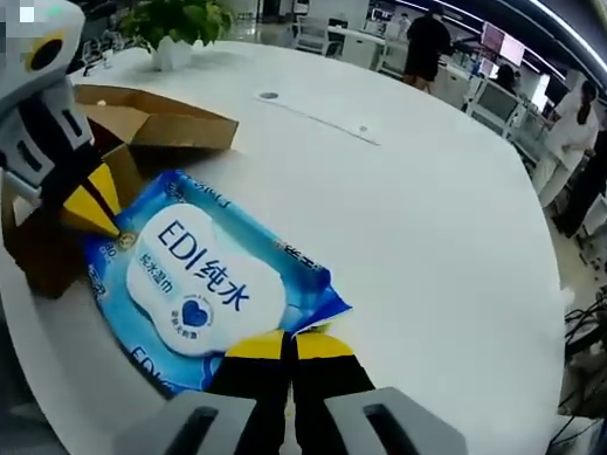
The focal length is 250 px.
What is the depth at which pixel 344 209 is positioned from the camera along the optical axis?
276mm

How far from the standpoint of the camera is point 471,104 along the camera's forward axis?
1.660 meters

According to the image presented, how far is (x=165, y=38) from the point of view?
486 mm

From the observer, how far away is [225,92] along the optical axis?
18.40 inches

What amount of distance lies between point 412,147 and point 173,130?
391mm

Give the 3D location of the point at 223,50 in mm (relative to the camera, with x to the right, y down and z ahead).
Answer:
(-324, -746, 804)

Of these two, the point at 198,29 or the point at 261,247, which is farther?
the point at 198,29

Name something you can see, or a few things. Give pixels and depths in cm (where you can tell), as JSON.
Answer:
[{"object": "brown box", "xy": [130, 122]}, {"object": "white table", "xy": [405, 192], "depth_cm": 31.6}]

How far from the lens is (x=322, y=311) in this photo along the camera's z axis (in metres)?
0.122

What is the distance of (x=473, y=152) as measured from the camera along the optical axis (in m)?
0.471

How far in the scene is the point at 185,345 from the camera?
109 millimetres

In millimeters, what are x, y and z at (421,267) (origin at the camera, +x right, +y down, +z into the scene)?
(126, 42, 239)

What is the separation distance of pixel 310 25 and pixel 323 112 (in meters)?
3.213

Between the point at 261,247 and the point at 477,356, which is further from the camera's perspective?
the point at 477,356

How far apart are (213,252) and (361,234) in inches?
6.47

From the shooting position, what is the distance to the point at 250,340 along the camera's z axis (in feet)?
0.311

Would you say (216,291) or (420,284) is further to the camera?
(420,284)

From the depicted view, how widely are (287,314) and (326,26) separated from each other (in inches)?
138.66
